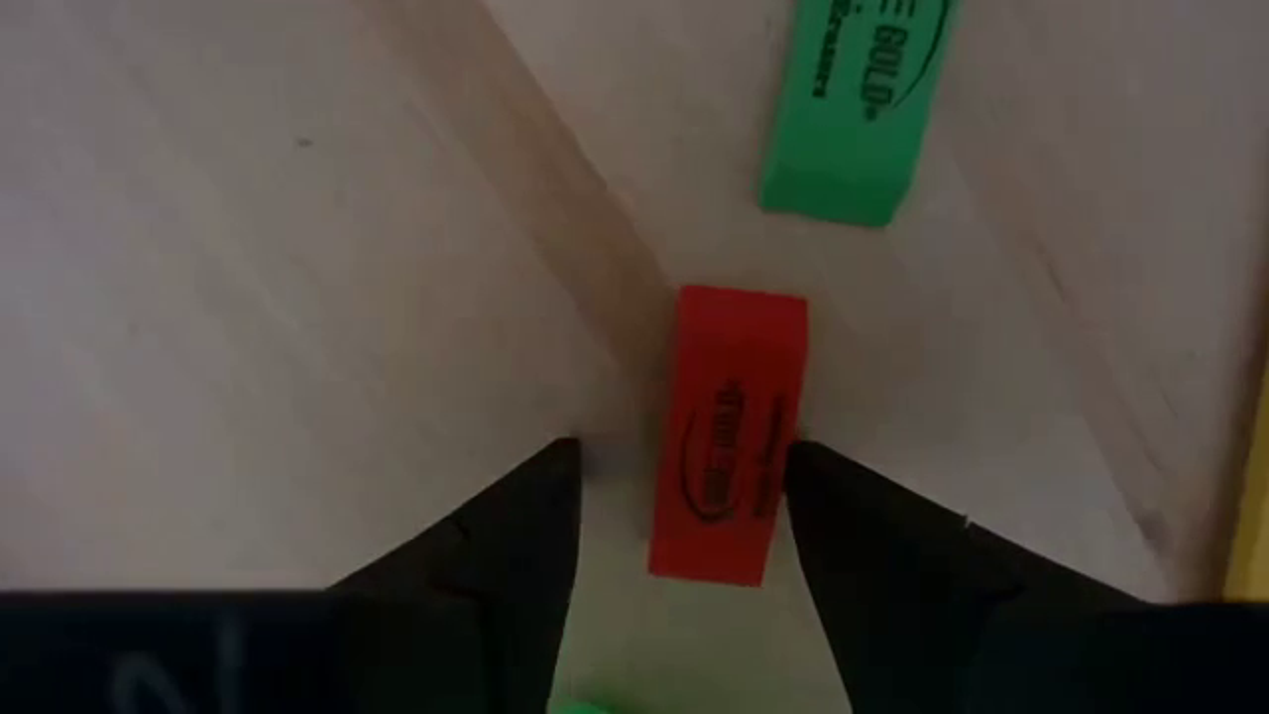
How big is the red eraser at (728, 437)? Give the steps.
True size ≈ 4.8 cm
Edges: (712, 581), (746, 291)
Size in the image = √((746 − 712)² + (581 − 291)²) = 292 px
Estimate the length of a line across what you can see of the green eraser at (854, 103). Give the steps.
True size ≈ 2.0 cm
Edges: (782, 87), (927, 120)
Size in the image = √((927 − 782)² + (120 − 87)²) = 149 px
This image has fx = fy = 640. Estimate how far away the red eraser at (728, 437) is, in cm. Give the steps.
Depth = focal length × true size / size in the image = 640 × 4.8 / 292 = 10.5 cm
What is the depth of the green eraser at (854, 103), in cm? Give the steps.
Depth = focal length × true size / size in the image = 640 × 2.0 / 149 = 8.6 cm
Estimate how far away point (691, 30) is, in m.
0.09
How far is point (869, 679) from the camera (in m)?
0.08
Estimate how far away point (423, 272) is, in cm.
10.0
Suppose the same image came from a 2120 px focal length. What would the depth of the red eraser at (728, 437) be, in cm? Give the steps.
Depth = focal length × true size / size in the image = 2120 × 4.8 / 292 = 34.8 cm
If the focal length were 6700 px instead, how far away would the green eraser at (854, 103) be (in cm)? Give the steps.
Depth = focal length × true size / size in the image = 6700 × 2.0 / 149 = 89.9 cm
